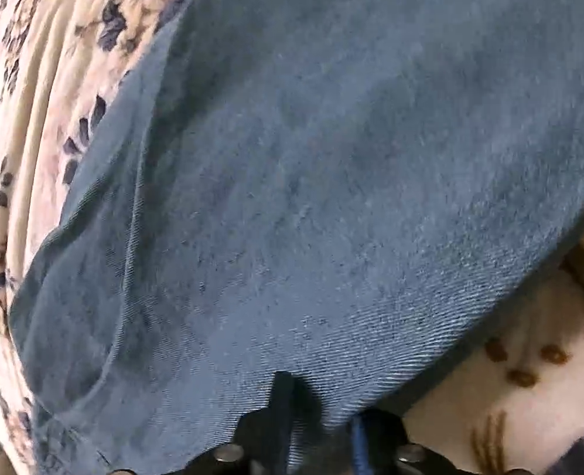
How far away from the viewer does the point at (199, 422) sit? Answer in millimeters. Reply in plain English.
Roughly 130 mm from the viewpoint.
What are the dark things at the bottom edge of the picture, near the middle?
They are the tips of the gripper's fingers.
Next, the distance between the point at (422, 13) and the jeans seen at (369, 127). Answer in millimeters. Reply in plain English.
Best guess: 48 mm.
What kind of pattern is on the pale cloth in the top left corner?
Dark leaf or floral print
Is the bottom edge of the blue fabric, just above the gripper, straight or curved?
It is gently curved, rising towards the right.
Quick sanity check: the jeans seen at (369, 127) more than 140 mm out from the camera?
No
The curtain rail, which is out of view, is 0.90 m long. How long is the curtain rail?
0.90 m
